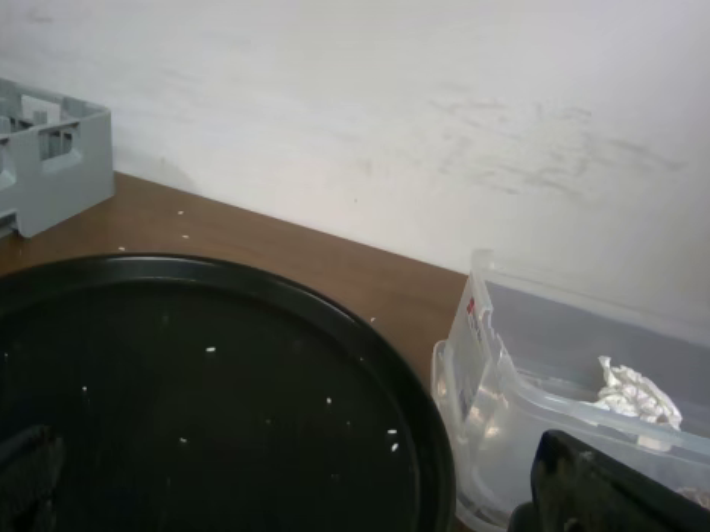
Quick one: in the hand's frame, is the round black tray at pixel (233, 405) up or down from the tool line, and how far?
down: 5.9 inches

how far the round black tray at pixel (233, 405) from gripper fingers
~9.9 inches

